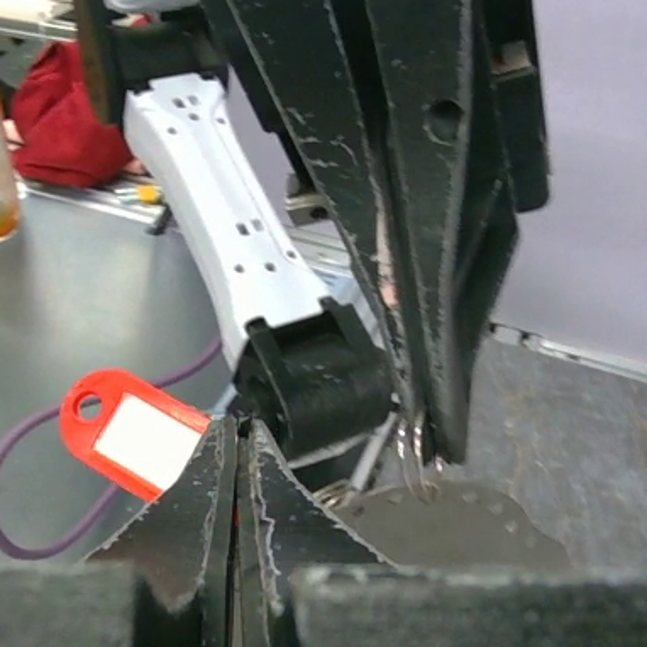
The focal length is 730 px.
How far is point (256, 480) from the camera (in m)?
0.107
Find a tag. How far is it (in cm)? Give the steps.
Location: (131, 434)
Endpoints: (101, 474), (152, 385)
Apparent span = √((152 − 101)² + (474 − 385)²) = 103 px
True span ≈ 2.2 cm
Depth = focal length × true span / apparent span = 730 × 2.2 / 103 = 15.6 cm
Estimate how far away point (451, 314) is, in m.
0.172
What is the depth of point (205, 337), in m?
0.625
